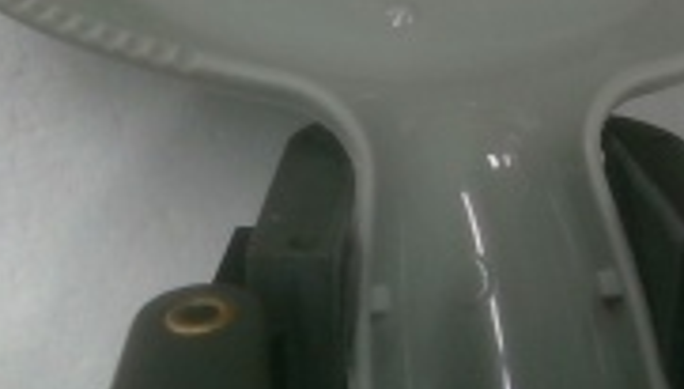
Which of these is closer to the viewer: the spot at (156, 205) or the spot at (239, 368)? The spot at (239, 368)
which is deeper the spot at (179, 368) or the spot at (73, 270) The spot at (73, 270)
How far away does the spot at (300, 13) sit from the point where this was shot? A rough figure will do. About 0.13 meters
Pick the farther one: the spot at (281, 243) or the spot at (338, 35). The spot at (338, 35)
